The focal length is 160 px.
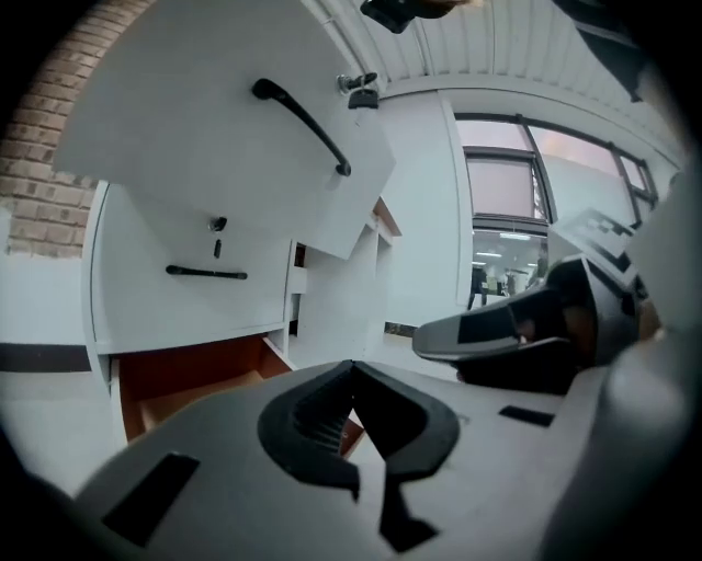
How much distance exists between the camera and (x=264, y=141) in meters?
0.09

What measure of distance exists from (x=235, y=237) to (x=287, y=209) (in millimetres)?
147

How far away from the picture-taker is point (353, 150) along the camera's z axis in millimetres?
153

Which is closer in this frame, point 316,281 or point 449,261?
point 316,281

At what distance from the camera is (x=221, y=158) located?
74 millimetres

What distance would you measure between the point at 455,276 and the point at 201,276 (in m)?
1.37

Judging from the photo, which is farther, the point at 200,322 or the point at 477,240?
the point at 477,240

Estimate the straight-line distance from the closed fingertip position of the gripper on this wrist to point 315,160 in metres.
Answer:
0.17

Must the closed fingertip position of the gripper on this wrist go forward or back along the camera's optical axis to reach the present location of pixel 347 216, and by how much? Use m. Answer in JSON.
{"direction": "forward", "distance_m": 0.091}

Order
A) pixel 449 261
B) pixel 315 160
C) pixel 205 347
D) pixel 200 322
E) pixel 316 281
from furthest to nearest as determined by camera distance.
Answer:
pixel 449 261
pixel 316 281
pixel 205 347
pixel 200 322
pixel 315 160

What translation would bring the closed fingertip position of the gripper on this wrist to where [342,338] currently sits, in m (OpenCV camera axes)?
(-0.046, 0.254, 0.728)

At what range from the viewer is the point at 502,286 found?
1.01m

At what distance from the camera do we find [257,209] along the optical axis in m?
0.11

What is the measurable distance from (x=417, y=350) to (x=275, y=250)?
282 millimetres

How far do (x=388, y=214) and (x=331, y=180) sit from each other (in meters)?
0.68

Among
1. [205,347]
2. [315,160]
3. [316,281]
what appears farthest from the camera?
[316,281]

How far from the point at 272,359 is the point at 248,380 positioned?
0.09 meters

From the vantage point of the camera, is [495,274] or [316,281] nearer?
[316,281]

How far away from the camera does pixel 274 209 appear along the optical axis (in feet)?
0.41

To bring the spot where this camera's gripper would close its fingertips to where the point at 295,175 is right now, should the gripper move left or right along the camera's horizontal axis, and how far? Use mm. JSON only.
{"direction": "left", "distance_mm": 54}

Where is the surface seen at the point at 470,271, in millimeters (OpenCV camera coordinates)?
(889, -62, 1070)

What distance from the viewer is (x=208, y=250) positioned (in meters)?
0.18

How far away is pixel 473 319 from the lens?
0.275ft

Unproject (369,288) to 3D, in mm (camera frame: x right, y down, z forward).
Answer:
(92, 44, 790)

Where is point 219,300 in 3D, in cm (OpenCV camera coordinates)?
(-19.0, 3.1, 20.5)

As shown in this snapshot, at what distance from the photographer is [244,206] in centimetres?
10.3

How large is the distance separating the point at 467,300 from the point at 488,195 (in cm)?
116.2
